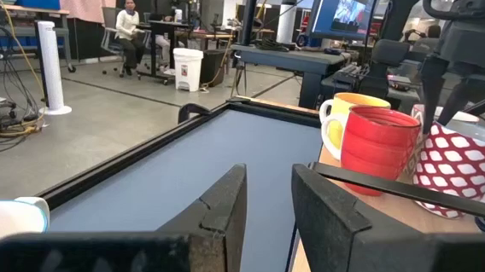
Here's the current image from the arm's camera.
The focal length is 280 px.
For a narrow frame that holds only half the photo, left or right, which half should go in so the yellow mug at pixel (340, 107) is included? Right.
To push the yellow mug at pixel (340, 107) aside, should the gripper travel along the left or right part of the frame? Right.
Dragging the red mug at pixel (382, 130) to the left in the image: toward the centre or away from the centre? Toward the centre.
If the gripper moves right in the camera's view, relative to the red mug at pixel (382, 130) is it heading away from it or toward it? Toward it.
